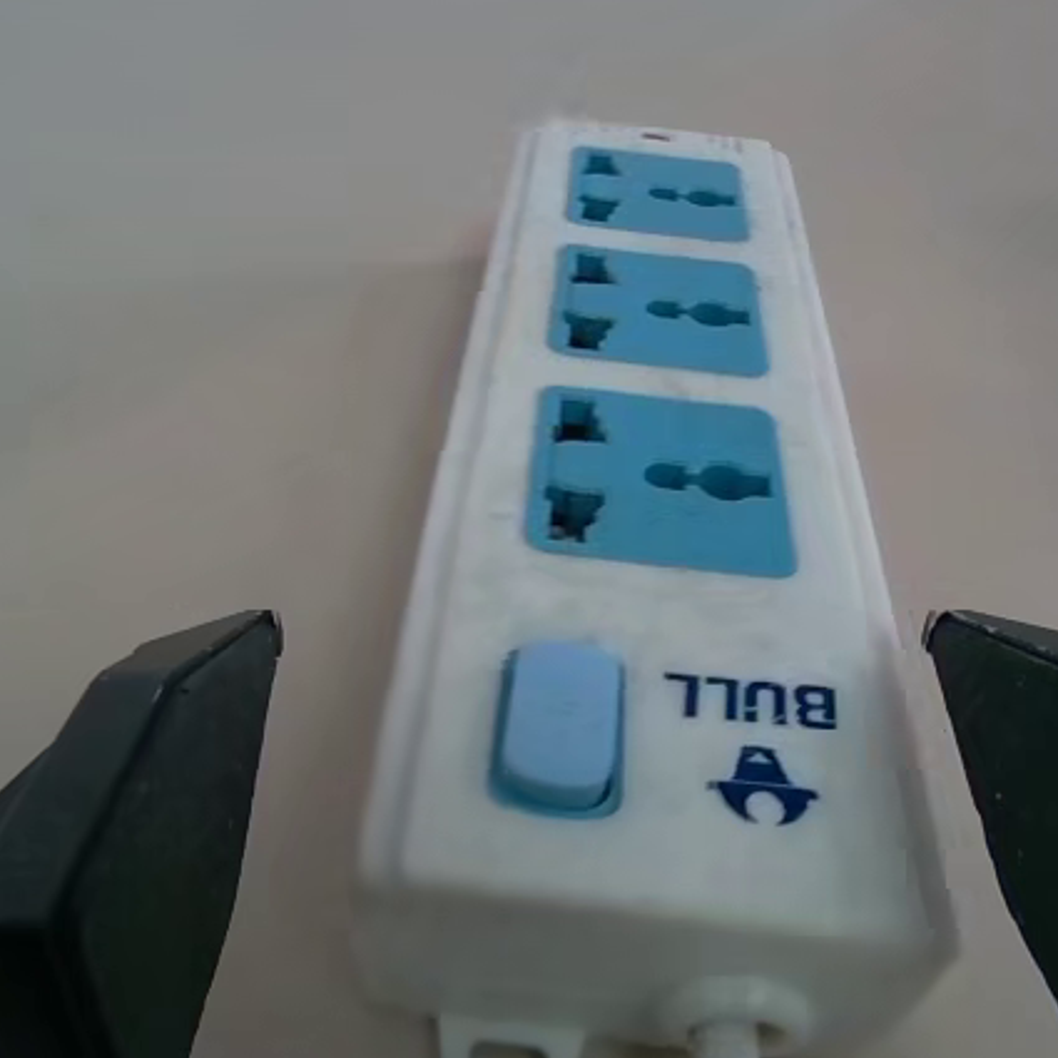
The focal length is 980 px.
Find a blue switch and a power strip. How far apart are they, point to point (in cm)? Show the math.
Blue switch: at (561, 708), depth ≈ 9.5 cm
Power strip: at (648, 820), depth ≈ 9.0 cm
Gap across the image ≈ 1.2 cm
Depth gap = 9.5 − 9.0 = 0.5 cm
Total distance = √(gap across the image² + depth gap²) = √(1.2² + 0.5²) = 1.3 cm
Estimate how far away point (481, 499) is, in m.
0.12
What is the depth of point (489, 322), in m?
0.15
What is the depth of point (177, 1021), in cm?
7.4
